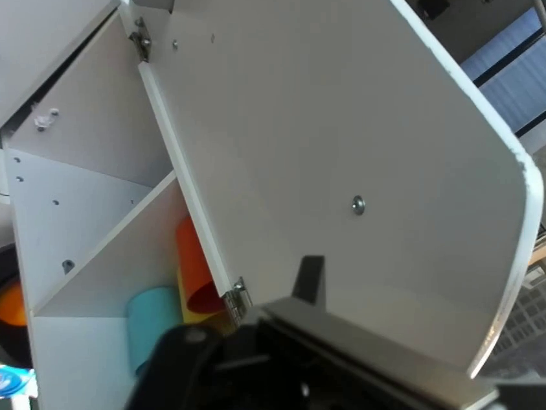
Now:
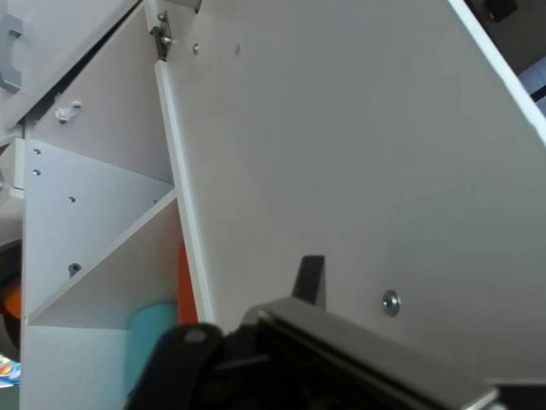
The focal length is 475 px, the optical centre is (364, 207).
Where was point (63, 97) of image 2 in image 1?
[40, 106]
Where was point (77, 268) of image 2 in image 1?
[71, 264]
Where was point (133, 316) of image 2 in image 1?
[130, 304]
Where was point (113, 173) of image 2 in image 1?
[89, 177]
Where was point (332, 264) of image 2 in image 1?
[336, 196]
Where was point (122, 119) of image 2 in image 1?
[97, 124]
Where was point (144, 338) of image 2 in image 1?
[145, 320]
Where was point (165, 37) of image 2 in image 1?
[144, 40]
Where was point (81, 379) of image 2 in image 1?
[90, 363]
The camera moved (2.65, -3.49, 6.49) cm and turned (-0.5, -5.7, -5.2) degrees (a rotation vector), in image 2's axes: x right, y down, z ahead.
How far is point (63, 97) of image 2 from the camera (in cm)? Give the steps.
Match in image 1: (40, 106)
Lens distortion: small
Corrected for the turn = (40, 106) rotated by (0.5, 5.7, 5.2) degrees = (114, 82)
Disparity in x = 114 - 63 = 51 px
Pixels from centre = 114 - 364 = -250 px
Depth = (focal length * move right - pixels from centre * move ahead) / disparity = (475 * 2.65 - (-250) * 6.49) / 51 = (1258.75 - (-1622.5)) / 51 = 2881.25 / 51 = 56.5 cm
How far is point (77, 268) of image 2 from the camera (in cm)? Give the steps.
Match in image 1: (71, 264)
Lens distortion: small
Corrected for the turn = (71, 264) rotated by (0.5, 5.7, 5.2) degrees = (129, 234)
Disparity in x = 129 - 77 = 52 px
Pixels from centre = 129 - 364 = -235 px
Depth = (focal length * move right - pixels from centre * move ahead) / disparity = (475 * 2.65 - (-235) * 6.49) / 52 = (1258.75 - (-1525.15)) / 52 = 2783.9 / 52 = 53.5 cm
